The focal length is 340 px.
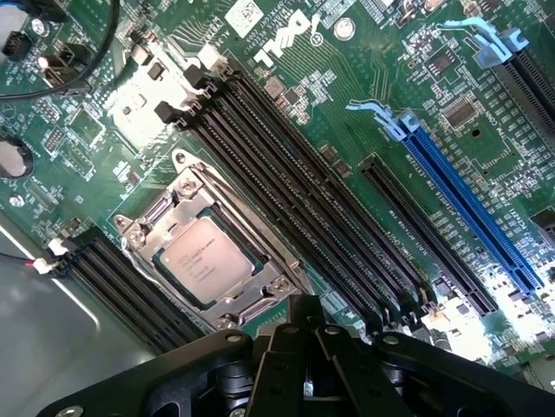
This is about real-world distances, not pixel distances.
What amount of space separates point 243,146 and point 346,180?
50 millimetres

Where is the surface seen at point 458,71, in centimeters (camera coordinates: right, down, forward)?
(7.1, -5.5, 13.2)

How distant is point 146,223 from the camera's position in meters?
0.18

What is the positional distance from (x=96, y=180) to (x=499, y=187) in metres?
0.20

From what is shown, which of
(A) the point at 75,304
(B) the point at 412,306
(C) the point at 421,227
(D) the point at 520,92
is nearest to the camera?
(D) the point at 520,92

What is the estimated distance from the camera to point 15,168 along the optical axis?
191mm

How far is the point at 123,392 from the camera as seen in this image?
0.257 ft

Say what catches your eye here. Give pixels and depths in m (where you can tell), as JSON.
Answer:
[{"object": "cpu", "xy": [205, 260], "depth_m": 0.181}, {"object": "green motherboard", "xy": [347, 104]}]

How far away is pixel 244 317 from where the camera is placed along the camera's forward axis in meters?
0.19

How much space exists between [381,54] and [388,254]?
3.47 inches

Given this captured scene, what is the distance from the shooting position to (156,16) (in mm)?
149

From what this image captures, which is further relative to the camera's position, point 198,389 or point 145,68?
point 145,68

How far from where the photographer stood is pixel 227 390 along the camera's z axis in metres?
0.10

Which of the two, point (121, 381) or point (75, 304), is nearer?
point (121, 381)

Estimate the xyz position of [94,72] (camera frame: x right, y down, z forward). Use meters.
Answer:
(-0.089, -0.068, 0.165)

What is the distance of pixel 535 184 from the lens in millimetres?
140

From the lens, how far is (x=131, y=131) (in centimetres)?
17.2

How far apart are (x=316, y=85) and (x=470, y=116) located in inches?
2.50
